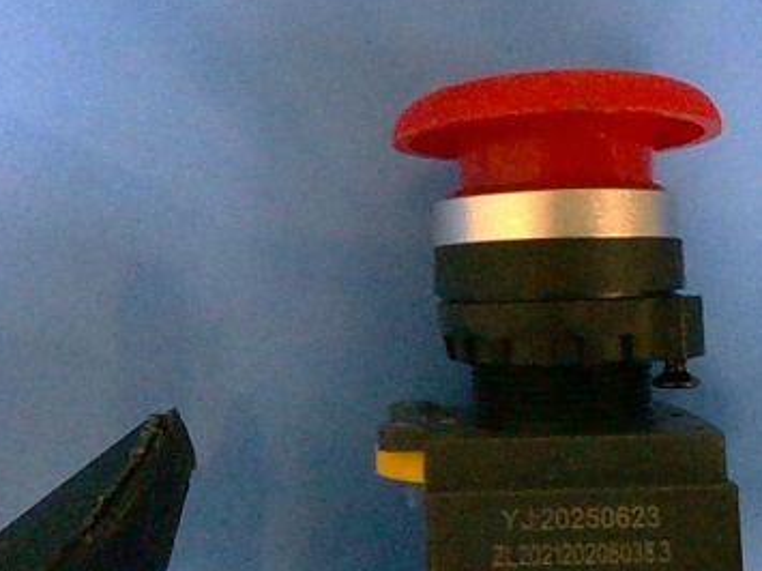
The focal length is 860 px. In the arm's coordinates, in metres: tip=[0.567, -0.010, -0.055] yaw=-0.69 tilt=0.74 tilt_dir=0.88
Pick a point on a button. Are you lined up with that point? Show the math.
Button: pixel (561, 335)
Spot straight below the gripper: (520, 422)
Error right in the picture ≈ 0.002 m
Error up in the picture ≈ 0.010 m
Picture right, in the arm's axes = (cos(yaw), sin(yaw)) = (cos(-0.69), sin(-0.69)) = (0.771, -0.637)
Picture up, in the arm's axes = (-sin(yaw), cos(yaw)) = (0.637, 0.771)
Move = error right * picture right + error up * picture up = 0.002 * (0.771, -0.637) + 0.010 * (0.637, 0.771) = (0.008, 0.006) m
Goal = tip + move = (0.567, -0.010) + (0.008, 0.006) = (0.575, -0.004) m
Distance to move = sqrt(0.008^2 + 0.006^2) = 0.010 m
Lined up (within 0.02 m)? 0.010 < 0.02, so yes
